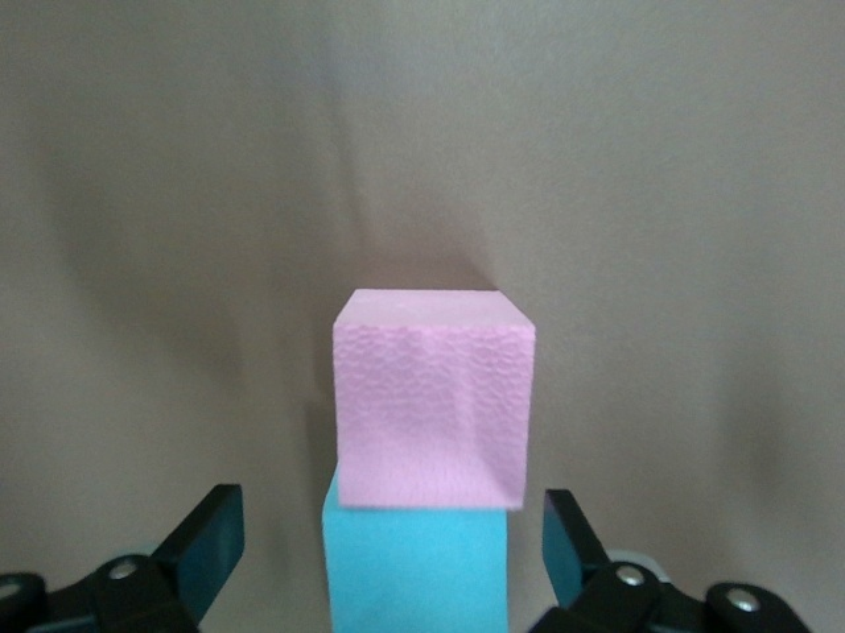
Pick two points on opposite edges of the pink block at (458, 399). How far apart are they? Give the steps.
Actual size: about 5.6 cm
Edges: (337, 398), (530, 400)
Size in the image = sqrt((530 - 337)^2 + (400 - 398)^2) = 193 px
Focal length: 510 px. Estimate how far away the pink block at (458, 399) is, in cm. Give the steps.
Distance = focal length * actual size / size in the image = 510 * 5.6 / 193 = 14.8 cm
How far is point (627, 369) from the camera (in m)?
0.216
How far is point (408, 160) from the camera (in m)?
0.199
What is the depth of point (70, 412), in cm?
21.9
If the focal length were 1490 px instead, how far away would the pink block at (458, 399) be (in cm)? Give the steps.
Distance = focal length * actual size / size in the image = 1490 * 5.6 / 193 = 43.2 cm
